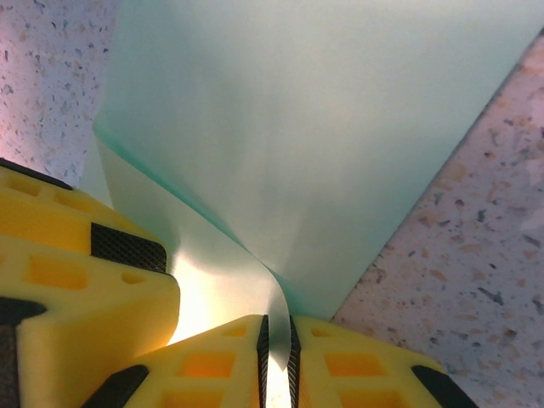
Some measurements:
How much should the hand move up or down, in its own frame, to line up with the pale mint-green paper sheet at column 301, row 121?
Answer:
It's 2.2 inches up.
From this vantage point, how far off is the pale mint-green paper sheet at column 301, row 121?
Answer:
The depth is 3.1 inches.
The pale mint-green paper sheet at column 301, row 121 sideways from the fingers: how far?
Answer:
0.2 inches to the right, more or less.
